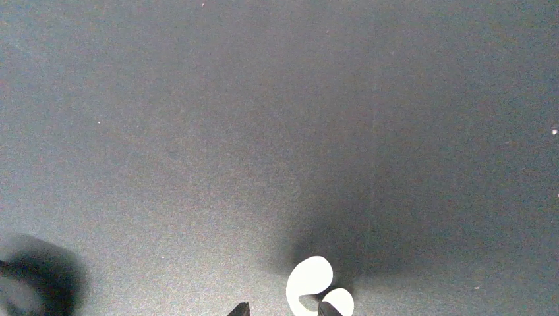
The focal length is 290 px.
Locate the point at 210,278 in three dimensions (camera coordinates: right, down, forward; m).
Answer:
(-0.031, 0.057, 0.135)

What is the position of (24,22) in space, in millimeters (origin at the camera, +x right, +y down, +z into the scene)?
(-157, -85, 176)

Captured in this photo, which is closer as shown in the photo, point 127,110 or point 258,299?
point 258,299

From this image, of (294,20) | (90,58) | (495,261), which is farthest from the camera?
(90,58)

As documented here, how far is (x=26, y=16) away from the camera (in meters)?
0.18

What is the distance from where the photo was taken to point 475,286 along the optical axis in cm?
11.1

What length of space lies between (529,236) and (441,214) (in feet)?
0.10

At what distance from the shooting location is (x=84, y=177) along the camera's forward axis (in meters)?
0.16

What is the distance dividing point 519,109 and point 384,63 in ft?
0.18

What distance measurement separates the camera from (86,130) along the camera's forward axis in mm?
159

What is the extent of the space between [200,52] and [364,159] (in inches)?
3.85

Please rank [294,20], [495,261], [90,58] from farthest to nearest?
[90,58] > [294,20] > [495,261]

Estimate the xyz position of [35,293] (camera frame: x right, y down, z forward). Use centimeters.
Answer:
(-11.7, 6.6, 13.8)

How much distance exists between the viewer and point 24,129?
169 millimetres

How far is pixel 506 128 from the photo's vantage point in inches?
4.44

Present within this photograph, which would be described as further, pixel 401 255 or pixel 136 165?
pixel 136 165

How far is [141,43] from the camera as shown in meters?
0.15

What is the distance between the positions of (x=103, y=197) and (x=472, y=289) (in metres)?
0.18

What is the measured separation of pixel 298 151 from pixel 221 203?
0.04 metres

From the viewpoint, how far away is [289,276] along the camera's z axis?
0.416ft

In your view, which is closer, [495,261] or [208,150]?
[495,261]

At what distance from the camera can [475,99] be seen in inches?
4.57

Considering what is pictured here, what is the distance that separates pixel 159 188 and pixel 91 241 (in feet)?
0.16
